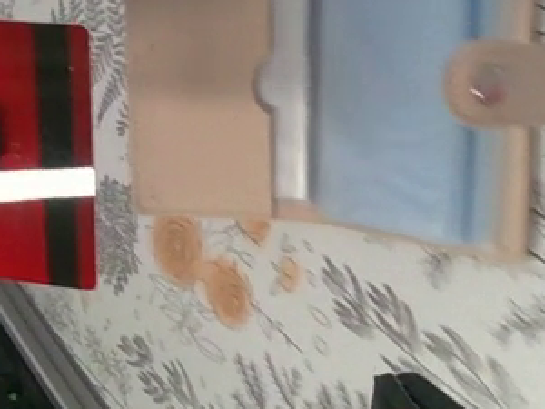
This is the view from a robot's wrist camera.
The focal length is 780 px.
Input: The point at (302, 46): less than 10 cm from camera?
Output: no
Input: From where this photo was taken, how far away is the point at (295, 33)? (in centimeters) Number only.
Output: 28
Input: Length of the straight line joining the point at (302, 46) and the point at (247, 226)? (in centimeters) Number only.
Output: 9
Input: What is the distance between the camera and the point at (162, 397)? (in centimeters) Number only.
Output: 40
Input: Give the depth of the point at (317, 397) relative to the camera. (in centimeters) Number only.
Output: 32
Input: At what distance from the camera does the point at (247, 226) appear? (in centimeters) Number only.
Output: 33
